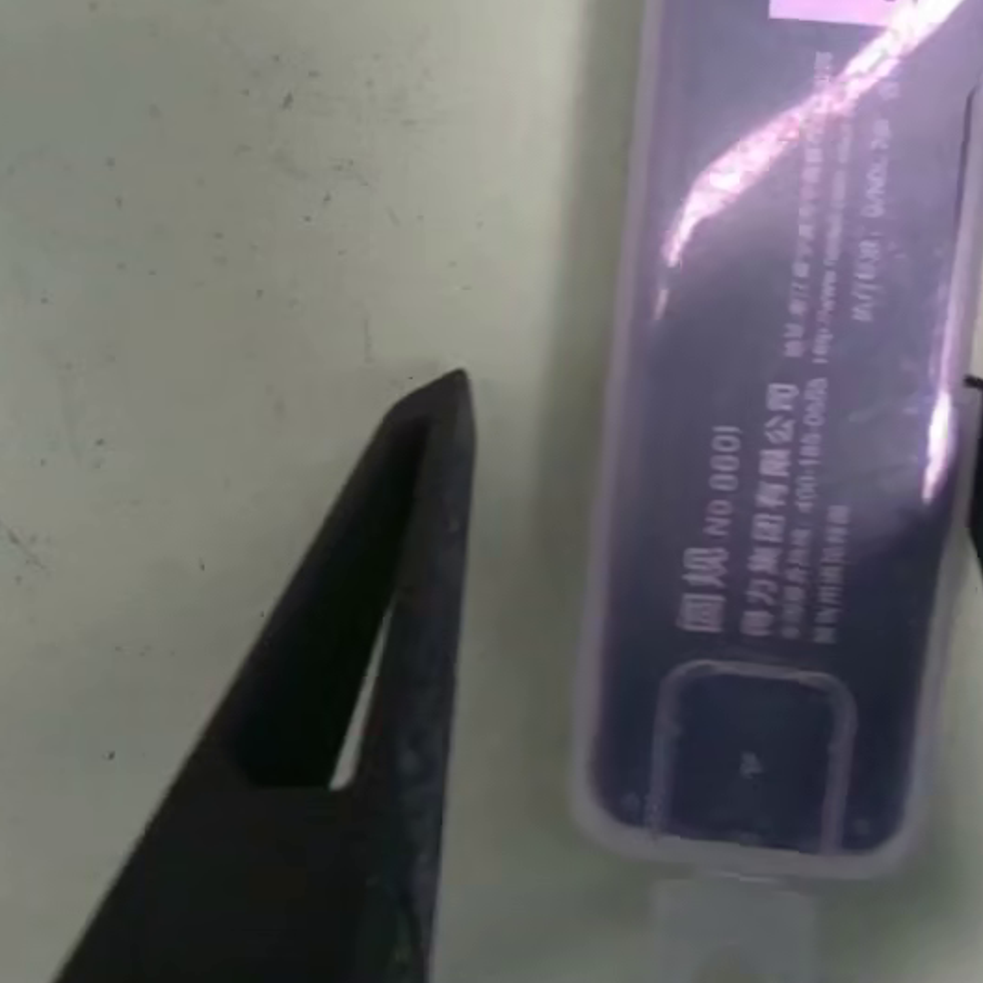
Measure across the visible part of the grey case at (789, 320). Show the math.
Actual size ≈ 3.4 cm
Edge pixels: (619, 304), (974, 338)
Apparent size = √((974 - 619)² + (338 - 304)²) = 357 px
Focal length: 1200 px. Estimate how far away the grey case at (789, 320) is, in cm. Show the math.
Distance = focal length × actual size / apparent size = 1200 × 3.4 / 357 = 11.4 cm
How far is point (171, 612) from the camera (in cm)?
13.5
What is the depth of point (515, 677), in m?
0.133
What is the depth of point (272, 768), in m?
0.090
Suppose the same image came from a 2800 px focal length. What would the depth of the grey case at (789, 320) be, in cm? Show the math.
Distance = focal length × actual size / apparent size = 2800 × 3.4 / 357 = 26.7 cm
